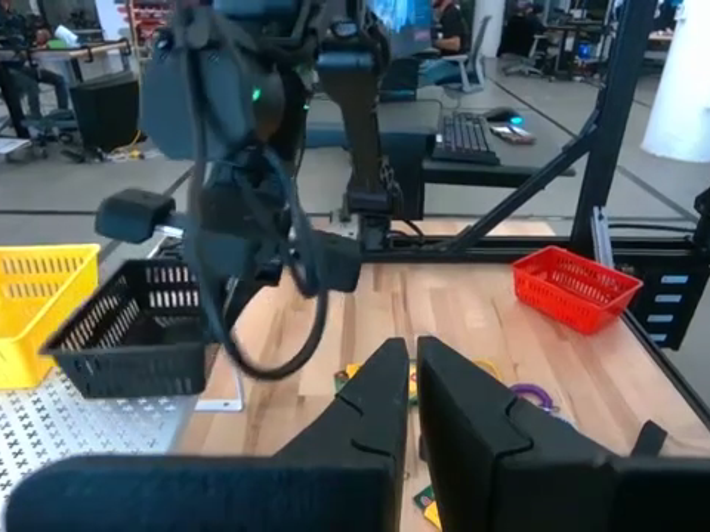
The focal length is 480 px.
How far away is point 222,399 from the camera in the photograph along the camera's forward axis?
1.788ft

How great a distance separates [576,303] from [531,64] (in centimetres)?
508.7

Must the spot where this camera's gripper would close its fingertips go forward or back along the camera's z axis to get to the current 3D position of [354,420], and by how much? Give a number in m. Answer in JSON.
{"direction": "back", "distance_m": 0.043}

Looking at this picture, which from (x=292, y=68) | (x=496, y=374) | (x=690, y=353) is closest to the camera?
(x=292, y=68)

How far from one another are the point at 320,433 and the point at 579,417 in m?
0.53

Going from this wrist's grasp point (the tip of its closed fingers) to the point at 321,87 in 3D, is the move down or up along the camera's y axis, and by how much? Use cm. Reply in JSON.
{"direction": "up", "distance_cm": 23.5}

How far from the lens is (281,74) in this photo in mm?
304

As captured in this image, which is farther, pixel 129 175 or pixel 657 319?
pixel 129 175

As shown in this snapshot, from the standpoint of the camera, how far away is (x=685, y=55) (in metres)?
3.38

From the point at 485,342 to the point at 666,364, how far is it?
220 mm

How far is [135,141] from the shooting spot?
4794 mm

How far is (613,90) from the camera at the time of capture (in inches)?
26.55

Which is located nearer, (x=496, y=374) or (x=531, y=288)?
(x=496, y=374)

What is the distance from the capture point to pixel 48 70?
460.0cm

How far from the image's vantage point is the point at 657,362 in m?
0.58

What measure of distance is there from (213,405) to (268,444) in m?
0.09

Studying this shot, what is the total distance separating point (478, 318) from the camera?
67.7 cm

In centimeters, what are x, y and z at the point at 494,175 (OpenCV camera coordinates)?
(31.8, -20.7, 108.3)

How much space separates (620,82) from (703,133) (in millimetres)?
3705

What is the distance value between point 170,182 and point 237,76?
3800 millimetres

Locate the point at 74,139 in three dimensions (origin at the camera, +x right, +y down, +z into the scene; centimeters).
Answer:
(-270.8, -122.1, 469.0)

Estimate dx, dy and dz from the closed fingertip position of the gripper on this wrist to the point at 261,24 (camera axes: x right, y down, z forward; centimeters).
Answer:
(-7.1, -16.7, 18.5)

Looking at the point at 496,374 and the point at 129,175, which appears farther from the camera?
the point at 129,175

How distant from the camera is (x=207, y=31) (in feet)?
0.76

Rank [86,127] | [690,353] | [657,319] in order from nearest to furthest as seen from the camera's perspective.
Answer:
[657,319], [690,353], [86,127]

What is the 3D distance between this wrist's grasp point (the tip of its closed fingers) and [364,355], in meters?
0.51

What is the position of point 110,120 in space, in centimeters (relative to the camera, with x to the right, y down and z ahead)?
(-228.9, -136.2, 453.8)
